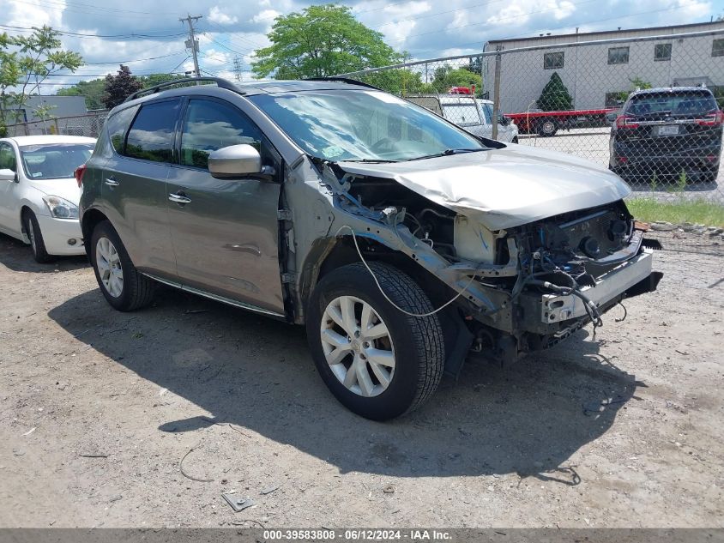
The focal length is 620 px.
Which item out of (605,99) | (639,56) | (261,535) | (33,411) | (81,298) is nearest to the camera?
(261,535)

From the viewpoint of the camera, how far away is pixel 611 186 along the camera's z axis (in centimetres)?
376

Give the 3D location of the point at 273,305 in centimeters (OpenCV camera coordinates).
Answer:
(-58, 22, 402)

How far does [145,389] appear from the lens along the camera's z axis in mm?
4167

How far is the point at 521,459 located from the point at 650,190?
302 inches

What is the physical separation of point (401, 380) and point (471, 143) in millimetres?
2192

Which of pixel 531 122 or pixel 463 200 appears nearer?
pixel 463 200

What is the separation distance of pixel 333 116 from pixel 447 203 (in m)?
1.44

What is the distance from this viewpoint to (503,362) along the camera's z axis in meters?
3.26

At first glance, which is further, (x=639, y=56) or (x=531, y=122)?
(x=639, y=56)

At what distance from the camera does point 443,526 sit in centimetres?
263

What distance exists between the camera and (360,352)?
3.46m

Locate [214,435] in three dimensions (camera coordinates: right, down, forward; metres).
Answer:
(-0.83, 0.92, 3.48)

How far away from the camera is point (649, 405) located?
139 inches

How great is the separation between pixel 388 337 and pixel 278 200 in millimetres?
1097

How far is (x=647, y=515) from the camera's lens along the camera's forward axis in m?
2.63

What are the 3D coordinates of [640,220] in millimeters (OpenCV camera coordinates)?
(3429, -634, 7620)

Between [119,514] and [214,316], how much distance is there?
2709 mm

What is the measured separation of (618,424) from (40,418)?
3438mm

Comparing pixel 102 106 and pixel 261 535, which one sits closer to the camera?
pixel 261 535

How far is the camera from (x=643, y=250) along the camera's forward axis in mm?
3898

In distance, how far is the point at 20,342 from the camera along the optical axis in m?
5.20

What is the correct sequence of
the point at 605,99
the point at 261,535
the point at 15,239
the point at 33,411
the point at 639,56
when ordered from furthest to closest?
the point at 605,99 > the point at 639,56 > the point at 15,239 > the point at 33,411 > the point at 261,535
